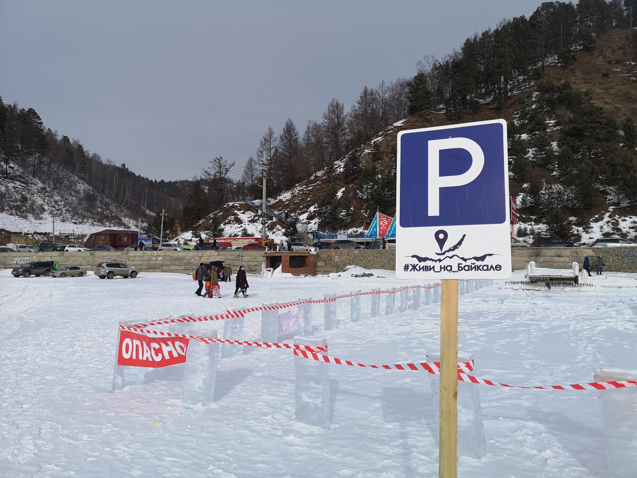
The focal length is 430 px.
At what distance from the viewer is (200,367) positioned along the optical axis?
513cm

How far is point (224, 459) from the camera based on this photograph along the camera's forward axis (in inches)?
146

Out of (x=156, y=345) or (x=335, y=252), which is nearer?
(x=156, y=345)

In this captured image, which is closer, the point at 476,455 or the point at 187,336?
the point at 476,455

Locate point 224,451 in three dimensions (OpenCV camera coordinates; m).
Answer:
(-0.86, 1.93, 3.87)

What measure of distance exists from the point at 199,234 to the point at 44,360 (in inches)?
2465

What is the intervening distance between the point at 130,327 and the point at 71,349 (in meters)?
3.43

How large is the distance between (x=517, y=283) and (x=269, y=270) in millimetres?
18254

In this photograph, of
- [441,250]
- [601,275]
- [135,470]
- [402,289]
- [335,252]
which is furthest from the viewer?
[335,252]

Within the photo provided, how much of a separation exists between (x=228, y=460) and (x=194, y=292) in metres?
18.7

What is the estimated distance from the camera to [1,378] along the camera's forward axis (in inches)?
253

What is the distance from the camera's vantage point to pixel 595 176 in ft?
174

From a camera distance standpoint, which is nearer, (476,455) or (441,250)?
(441,250)

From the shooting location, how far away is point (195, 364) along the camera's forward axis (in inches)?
203

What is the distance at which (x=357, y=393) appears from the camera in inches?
218

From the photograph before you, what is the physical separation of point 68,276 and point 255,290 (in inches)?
762

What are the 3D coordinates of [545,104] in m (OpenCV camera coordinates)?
(37.36, -22.07, 70.12)

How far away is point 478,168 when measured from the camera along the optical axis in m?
2.44

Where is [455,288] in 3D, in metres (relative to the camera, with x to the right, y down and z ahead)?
(0.78, 0.28, 2.41)

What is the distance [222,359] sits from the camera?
763cm

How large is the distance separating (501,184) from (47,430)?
4.82m

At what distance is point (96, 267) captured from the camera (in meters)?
31.8

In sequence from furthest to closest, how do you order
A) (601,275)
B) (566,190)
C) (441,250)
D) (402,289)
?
(566,190) > (601,275) > (402,289) > (441,250)
